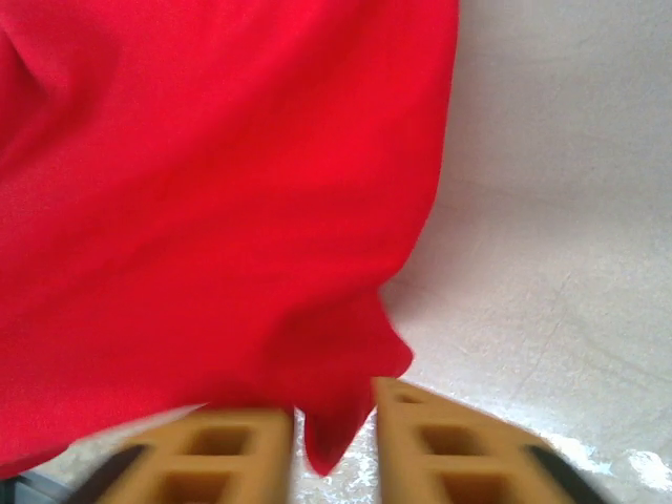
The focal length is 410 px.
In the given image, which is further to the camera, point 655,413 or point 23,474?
point 23,474

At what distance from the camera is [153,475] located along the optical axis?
5.7 cm

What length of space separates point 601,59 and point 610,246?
80 millimetres

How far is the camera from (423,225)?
209mm

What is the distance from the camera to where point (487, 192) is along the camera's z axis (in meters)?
0.196

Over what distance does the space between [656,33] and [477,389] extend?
0.561ft

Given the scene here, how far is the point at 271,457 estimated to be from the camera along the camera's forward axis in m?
0.064

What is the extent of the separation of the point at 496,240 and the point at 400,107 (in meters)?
0.081

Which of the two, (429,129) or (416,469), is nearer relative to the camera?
(416,469)

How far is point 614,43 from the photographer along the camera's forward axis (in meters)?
0.173

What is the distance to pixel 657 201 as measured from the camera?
16.8 cm

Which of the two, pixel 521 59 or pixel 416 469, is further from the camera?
pixel 521 59

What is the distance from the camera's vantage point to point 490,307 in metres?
0.197

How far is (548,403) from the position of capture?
187 mm

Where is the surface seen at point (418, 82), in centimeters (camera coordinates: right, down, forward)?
(4.3, -8.4, 20.7)

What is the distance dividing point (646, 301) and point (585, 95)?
92 millimetres

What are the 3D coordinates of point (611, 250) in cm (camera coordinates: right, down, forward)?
(11.9, 0.0, 17.6)

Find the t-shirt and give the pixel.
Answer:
(211, 189)
